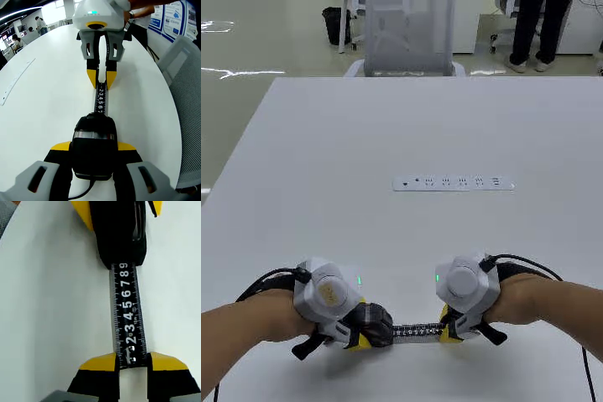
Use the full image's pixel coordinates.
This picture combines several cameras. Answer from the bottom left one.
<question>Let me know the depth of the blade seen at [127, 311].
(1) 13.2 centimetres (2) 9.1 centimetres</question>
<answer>1</answer>
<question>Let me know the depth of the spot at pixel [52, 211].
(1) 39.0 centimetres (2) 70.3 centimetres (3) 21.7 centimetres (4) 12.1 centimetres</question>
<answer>3</answer>
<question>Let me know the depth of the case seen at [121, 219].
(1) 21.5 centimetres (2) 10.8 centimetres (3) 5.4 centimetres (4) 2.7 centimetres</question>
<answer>2</answer>
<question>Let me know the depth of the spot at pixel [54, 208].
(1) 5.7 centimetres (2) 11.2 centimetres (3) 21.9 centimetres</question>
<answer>3</answer>
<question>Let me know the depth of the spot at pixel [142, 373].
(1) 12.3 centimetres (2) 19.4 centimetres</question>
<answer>1</answer>
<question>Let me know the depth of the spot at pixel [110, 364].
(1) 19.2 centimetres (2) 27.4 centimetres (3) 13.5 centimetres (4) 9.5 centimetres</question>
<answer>4</answer>
